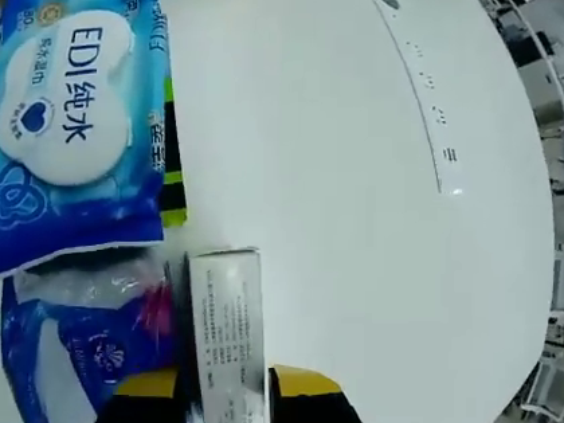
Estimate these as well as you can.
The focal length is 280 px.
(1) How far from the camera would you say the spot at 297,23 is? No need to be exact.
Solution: 8 inches.
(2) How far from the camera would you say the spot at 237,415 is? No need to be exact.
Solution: 4 inches.
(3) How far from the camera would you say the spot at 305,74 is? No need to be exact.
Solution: 8 inches.
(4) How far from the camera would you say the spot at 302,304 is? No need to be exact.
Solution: 7 inches.
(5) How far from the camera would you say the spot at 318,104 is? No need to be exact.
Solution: 8 inches.
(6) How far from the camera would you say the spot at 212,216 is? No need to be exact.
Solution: 6 inches.
